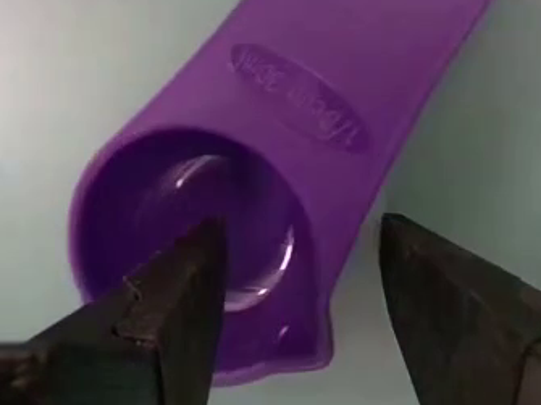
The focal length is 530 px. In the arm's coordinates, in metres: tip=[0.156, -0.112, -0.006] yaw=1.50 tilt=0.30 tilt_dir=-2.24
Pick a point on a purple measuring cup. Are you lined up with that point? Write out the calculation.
Purple measuring cup: pixel (268, 125)
Where the gripper would land: (308, 230)
Offset right in the image ≈ -0.006 m
Offset up in the image ≈ 0.025 m
Image right, in the arm's axes = (cos(yaw), sin(yaw)) = (cos(1.50), sin(1.50)) = (0.071, 0.997)
Image up, in the arm's axes = (-sin(yaw), cos(yaw)) = (-0.997, 0.071)
Move = offset right * image right + offset up * image up = -0.006 * (0.071, 0.997) + 0.025 * (-0.997, 0.071) = (-0.025, -0.004) m
Goal = tip + move = (0.156, -0.112) + (-0.025, -0.004) = (0.131, -0.116) m
Distance to move = sqrt((-0.025)^2 + (-0.004)^2) = 0.025 m
Lined up (within 0.02 m)? 0.025 >= 0.02, so no
